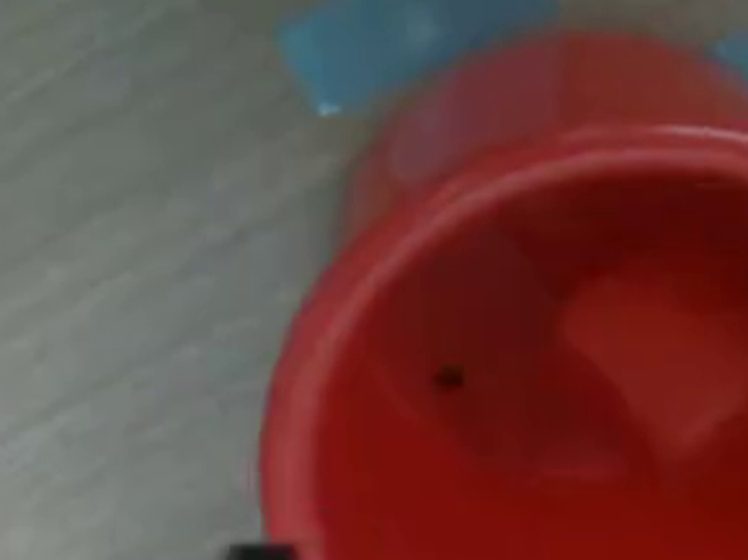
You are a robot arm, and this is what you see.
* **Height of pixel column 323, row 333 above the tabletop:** 7.1 centimeters
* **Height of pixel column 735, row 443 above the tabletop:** 1.6 centimeters
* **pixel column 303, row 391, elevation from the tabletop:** 7.2 centimeters
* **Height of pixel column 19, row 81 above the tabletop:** 0.0 centimeters
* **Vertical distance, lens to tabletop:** 24.6 centimeters
